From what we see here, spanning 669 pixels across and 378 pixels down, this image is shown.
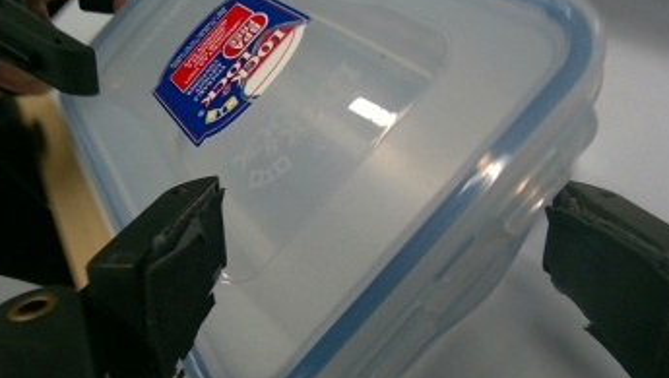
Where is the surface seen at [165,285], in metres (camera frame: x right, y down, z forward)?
(-0.028, 0.016, 0.071)

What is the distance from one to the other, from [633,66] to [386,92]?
10.1 cm

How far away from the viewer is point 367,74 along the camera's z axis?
0.110 meters

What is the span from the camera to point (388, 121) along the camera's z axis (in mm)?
102

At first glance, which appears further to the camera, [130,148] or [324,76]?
[130,148]

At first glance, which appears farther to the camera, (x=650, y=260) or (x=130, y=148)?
(x=130, y=148)

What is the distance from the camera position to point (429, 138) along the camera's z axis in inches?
3.76

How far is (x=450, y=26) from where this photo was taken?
10.5 cm

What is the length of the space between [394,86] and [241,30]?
0.207 feet

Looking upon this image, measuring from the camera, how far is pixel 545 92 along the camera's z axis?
86 millimetres

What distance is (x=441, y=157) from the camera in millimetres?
92

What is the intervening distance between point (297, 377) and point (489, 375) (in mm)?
72

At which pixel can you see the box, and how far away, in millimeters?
(346, 159), 103 millimeters

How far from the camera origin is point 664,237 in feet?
0.215

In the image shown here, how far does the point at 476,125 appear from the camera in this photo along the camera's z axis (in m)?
0.091

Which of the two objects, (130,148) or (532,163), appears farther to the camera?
(130,148)

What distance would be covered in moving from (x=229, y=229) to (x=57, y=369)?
0.058m

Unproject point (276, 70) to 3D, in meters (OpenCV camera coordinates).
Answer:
(-0.017, -0.035, 0.124)
